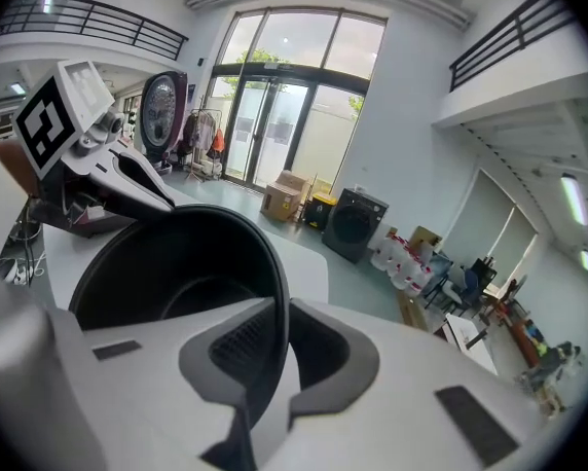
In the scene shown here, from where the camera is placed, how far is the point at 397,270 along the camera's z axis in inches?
78.15

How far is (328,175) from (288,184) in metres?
0.816

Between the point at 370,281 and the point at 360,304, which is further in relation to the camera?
the point at 370,281

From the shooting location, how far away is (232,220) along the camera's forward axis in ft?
0.517

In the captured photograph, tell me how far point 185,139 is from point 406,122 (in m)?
4.346

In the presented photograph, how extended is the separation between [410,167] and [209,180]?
3951 millimetres

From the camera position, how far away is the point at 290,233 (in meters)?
2.233

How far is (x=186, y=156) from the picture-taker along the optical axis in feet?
9.997

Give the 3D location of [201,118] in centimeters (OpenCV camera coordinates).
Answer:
(-186.9, -237.0, 235.0)

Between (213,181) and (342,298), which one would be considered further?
(213,181)

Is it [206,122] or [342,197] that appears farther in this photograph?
[206,122]

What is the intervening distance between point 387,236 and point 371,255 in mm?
454

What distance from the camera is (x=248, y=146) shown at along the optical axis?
9.548 feet

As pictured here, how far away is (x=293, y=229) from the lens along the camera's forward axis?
7.727 feet

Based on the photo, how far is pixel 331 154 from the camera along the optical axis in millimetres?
2584

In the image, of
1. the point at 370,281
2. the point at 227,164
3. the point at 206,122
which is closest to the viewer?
the point at 370,281

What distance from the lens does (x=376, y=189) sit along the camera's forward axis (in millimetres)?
2378

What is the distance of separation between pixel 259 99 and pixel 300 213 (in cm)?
250.6

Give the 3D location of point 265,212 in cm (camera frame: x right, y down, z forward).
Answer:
(-46.0, -37.6, 246.9)

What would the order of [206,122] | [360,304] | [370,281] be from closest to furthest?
[360,304] → [370,281] → [206,122]

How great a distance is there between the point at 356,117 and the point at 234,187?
2776mm

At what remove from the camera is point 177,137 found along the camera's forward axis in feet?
1.097

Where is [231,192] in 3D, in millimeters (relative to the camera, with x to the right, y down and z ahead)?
(-1243, -847, 2876)
